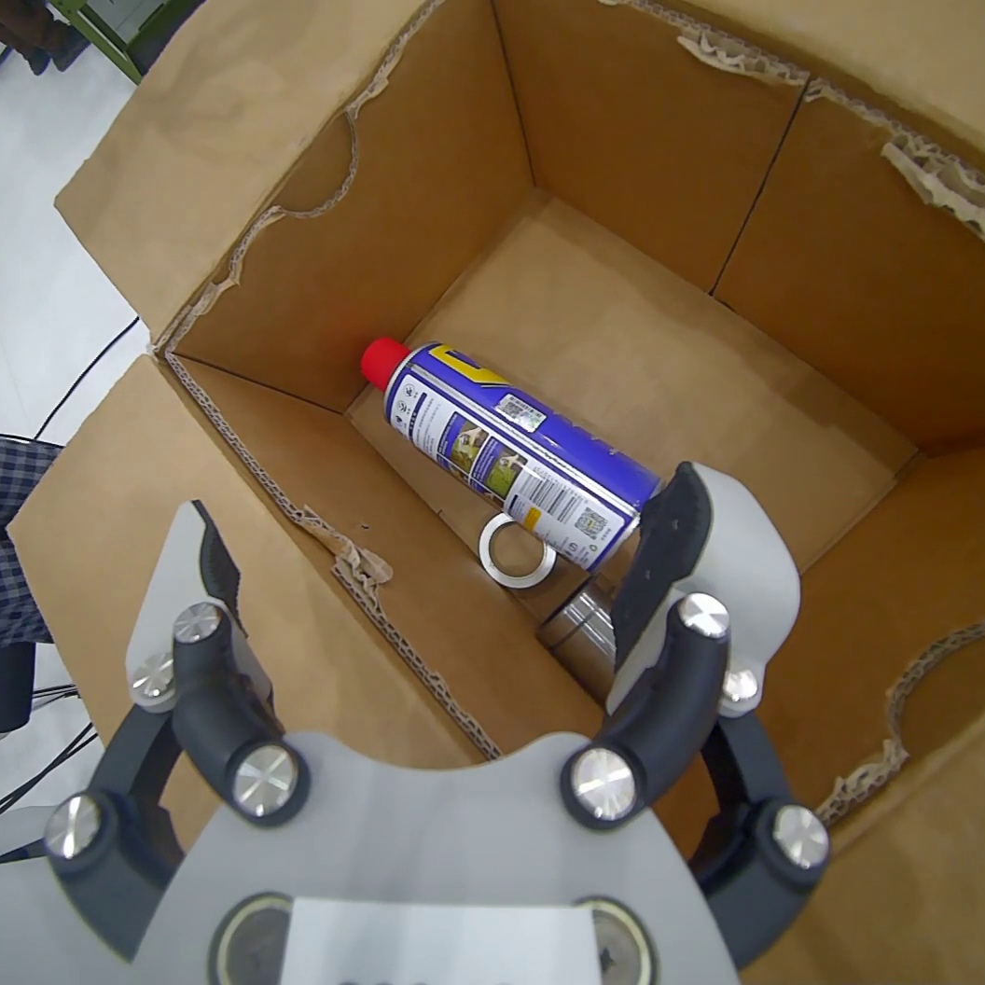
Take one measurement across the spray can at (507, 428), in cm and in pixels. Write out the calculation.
Real span ≈ 6.1 cm
Opposite edges: (470, 486), (529, 395)
Apparent span = √((529 - 470)² + (486 - 395)²) = 108 px
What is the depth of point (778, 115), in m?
0.137
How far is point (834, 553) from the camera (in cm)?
22.1
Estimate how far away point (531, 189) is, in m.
0.301
